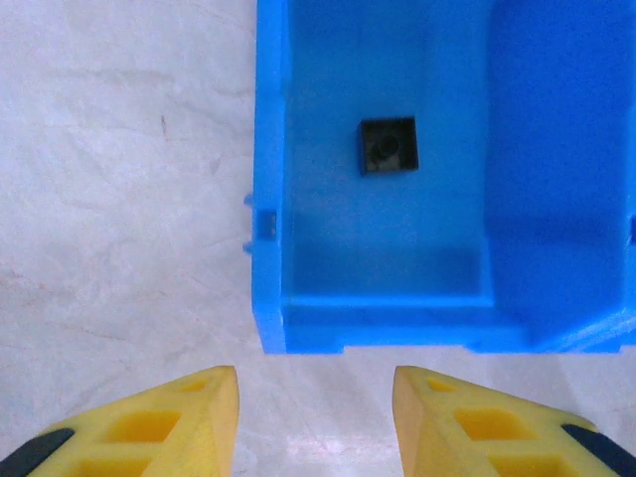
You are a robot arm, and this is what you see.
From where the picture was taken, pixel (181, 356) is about 10 inches away.
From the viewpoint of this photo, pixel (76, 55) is 9 inches away.
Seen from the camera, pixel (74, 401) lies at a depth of 10 inches.
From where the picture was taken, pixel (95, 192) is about 10 inches away.
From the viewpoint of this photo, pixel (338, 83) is 10 inches away.
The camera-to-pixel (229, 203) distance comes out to 10 inches.
